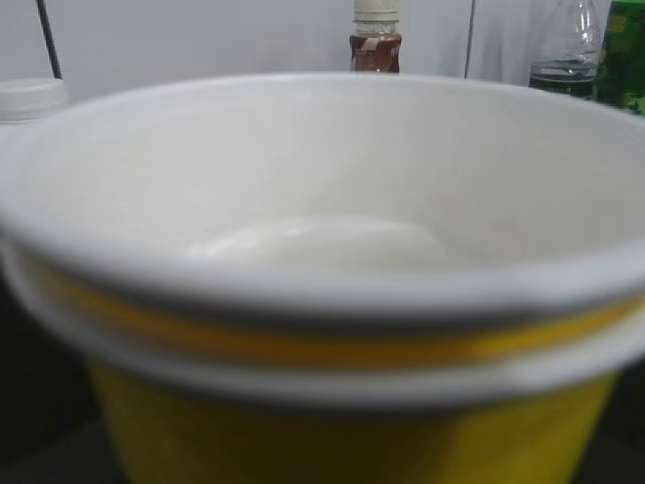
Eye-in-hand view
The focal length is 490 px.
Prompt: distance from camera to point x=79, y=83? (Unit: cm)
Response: Approximately 33 centimetres.

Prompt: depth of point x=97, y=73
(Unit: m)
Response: Point x=97, y=73 sits about 0.33 metres away.

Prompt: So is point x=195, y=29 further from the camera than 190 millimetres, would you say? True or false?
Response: True

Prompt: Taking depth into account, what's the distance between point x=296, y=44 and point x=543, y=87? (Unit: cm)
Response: Roughly 22 centimetres in a straight line.

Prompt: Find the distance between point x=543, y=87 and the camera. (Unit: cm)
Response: It's 44 centimetres away.

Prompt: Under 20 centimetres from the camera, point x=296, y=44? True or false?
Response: False

